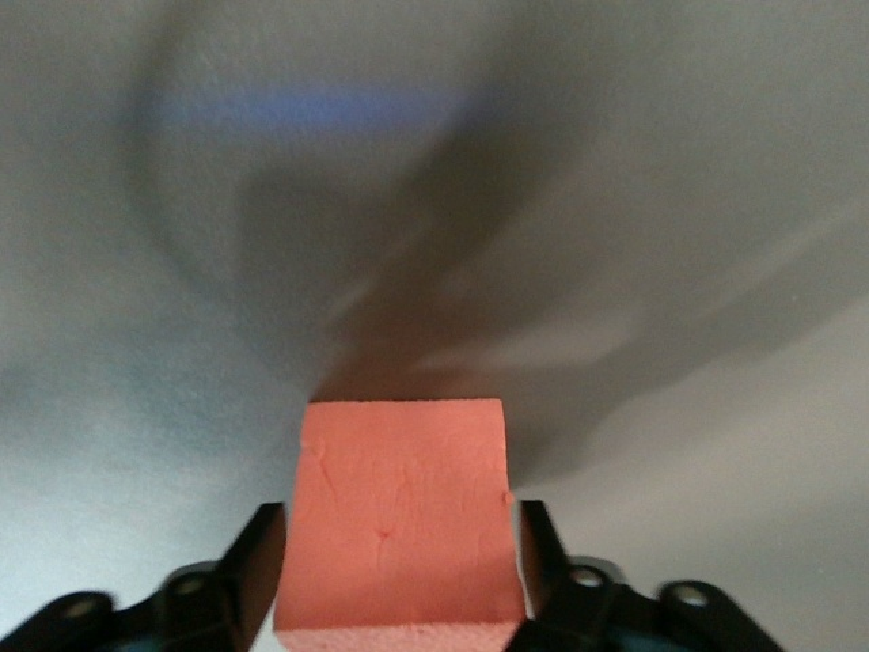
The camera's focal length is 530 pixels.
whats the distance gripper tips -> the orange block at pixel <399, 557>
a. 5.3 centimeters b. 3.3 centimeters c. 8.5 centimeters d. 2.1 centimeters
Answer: b
